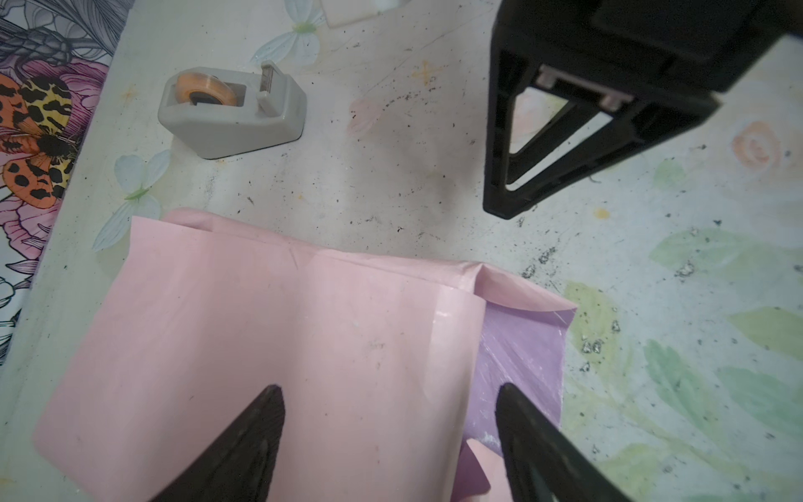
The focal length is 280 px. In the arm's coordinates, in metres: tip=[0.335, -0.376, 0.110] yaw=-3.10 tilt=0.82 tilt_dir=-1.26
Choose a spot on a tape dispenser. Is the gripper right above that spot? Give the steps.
Tape dispenser: pixel (230, 112)
Spot straight below the gripper: (430, 373)
Offset right in the image ≈ -0.155 m
Offset up in the image ≈ 0.195 m
Image right, in the arm's axes = (cos(yaw), sin(yaw)) = (cos(-3.10), sin(-3.10)) = (-0.999, -0.042)
Image up, in the arm's axes = (-sin(yaw), cos(yaw)) = (0.042, -0.999)
Move = offset right · image right + offset up · image up = -0.155 · (-0.999, -0.042) + 0.195 · (0.042, -0.999) = (0.163, -0.188) m
Target = tip + move = (0.335, -0.376) + (0.163, -0.188) = (0.498, -0.564) m
Length of the move = √(0.163² + (-0.188)²) = 0.249 m
Lined up (within 0.02 m)? 0.249 ≥ 0.02, so no
